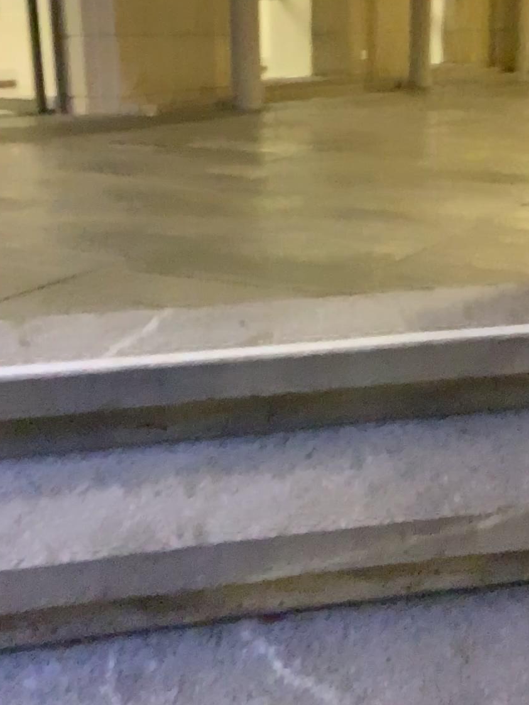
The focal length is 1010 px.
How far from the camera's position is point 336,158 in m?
3.97

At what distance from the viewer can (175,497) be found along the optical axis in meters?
1.54

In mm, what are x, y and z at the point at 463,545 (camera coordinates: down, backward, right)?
(284, -1503, 294)

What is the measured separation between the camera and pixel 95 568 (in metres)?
1.38

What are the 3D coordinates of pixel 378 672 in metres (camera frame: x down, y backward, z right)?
(0.43, -1.37, 0.15)

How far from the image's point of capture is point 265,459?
64.6 inches

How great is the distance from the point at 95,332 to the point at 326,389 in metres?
0.42

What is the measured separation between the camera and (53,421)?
1.69m

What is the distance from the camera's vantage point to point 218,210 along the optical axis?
295 centimetres

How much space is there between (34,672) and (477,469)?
2.35ft

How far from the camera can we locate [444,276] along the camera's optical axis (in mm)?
2135

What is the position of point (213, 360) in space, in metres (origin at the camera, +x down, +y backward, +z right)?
(0.01, -1.69, -0.08)

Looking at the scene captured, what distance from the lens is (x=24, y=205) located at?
3.09m

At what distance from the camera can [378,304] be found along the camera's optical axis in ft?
6.34
